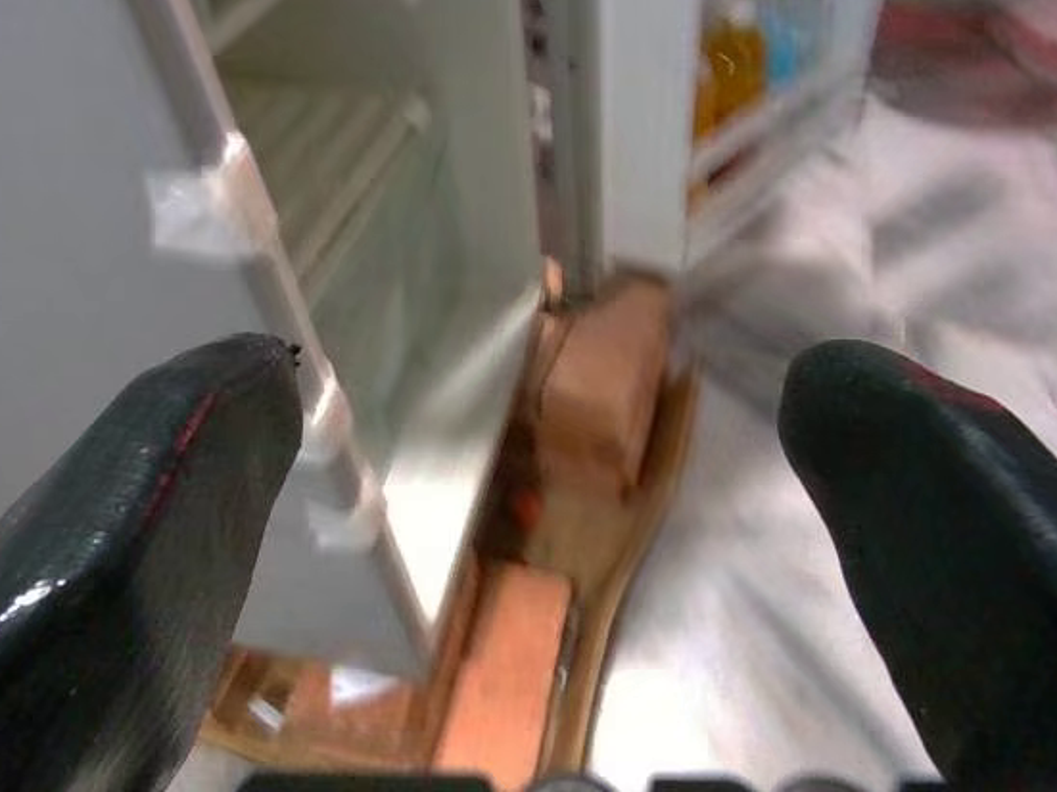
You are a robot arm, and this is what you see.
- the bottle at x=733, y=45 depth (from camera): 75.0 cm
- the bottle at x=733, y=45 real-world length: 10.2 cm
